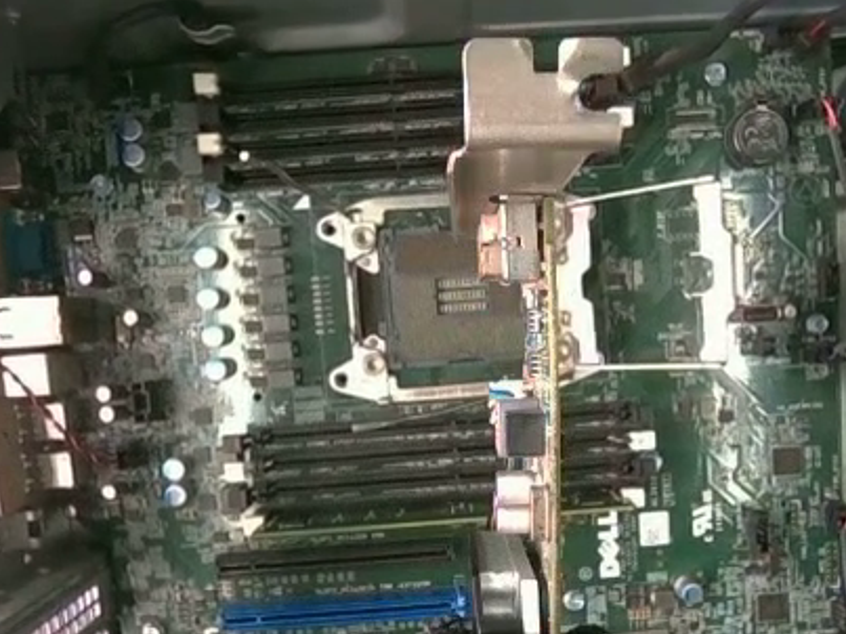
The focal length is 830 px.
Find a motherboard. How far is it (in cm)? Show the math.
Pixel: (297, 355)
Endpoints: (67, 417), (837, 383)
Size in pixels = sqrt((837 - 67)^2 + (417 - 383)^2) = 771 px
Real size: about 29.1 cm
Distance from the camera = focal length * real size / size in pixels = 830 * 29.1 / 771 = 31.3 cm
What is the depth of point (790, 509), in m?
0.322
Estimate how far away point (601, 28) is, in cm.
29.7
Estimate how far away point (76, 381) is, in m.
0.301
